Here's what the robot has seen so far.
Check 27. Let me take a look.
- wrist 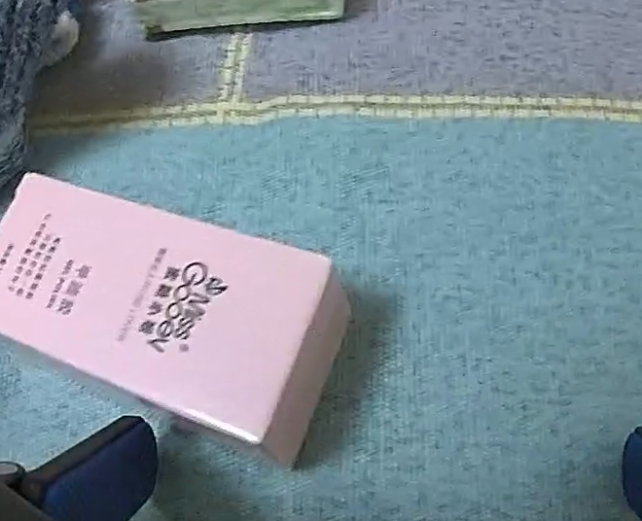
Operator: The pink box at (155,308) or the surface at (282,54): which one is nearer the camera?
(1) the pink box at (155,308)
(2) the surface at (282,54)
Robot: (1) the pink box at (155,308)
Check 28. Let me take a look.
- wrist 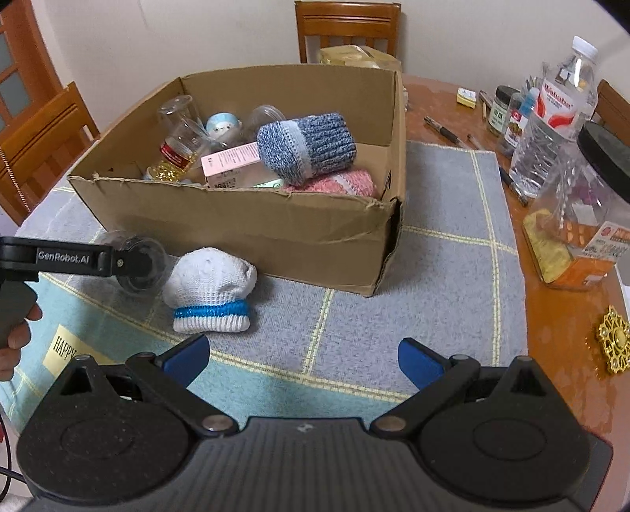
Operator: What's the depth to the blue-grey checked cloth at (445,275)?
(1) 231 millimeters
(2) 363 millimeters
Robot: (1) 231 millimeters
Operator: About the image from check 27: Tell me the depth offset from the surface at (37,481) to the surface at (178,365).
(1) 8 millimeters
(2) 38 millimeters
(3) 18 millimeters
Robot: (2) 38 millimeters
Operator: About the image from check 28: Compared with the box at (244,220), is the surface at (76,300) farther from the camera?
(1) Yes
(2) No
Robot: (1) Yes
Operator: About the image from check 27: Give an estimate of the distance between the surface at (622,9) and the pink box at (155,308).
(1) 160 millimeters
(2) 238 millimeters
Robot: (1) 160 millimeters
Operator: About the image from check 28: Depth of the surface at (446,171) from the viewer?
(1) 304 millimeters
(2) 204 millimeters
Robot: (1) 304 millimeters
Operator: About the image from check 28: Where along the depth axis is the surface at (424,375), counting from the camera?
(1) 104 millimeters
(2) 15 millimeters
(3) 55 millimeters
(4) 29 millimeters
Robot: (1) 104 millimeters
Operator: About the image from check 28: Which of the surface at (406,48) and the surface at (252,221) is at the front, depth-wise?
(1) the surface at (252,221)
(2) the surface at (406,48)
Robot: (1) the surface at (252,221)
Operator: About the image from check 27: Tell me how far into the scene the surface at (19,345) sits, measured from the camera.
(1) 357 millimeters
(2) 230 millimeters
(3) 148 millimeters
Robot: (3) 148 millimeters
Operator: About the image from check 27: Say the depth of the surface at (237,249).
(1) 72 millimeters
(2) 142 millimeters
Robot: (2) 142 millimeters
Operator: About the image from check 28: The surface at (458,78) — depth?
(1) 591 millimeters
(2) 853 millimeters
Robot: (2) 853 millimeters
